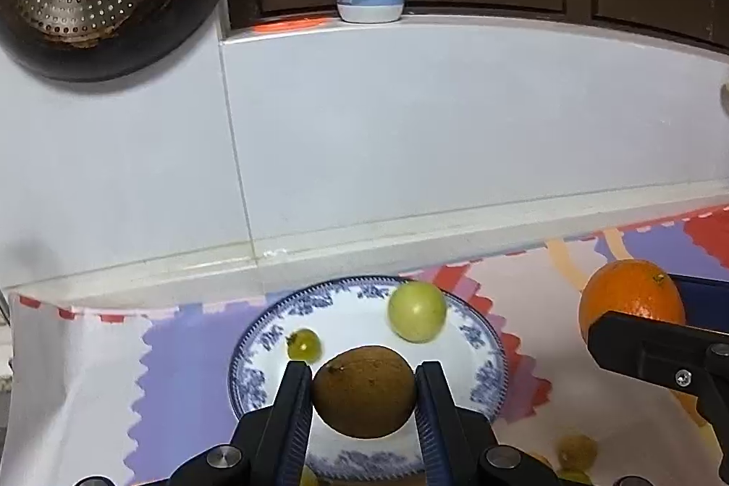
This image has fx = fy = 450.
Prompt: If they were matching objects, which would take up fewer pixels in this wrist-camera shot, the small green fruit at x=304, y=342 or the brown fruit at x=364, y=397?
Response: The small green fruit

Prompt: From the camera's view, to catch the pale green fruit at x=415, y=312 before it topples sideways into the small green fruit at x=304, y=342, put the support on its left or right side?
Response: Left

Prompt: Moving sideways at a steady speed, the blue-rimmed plate at x=479, y=342 would exit the picture slowest by heading which way, right or left?
Response: Left

Prompt: To separate the pale green fruit at x=415, y=312 from the small green fruit at x=304, y=342 by inserting the gripper between them, on which side of the pale green fruit at x=415, y=312 does it enter in the image, left or right?
Response: Left

Prompt: In a camera frame with z pointing forward, is the z-offset from the brown fruit at x=364, y=397 to the pale green fruit at x=415, y=312 negative or positive?
Response: Positive

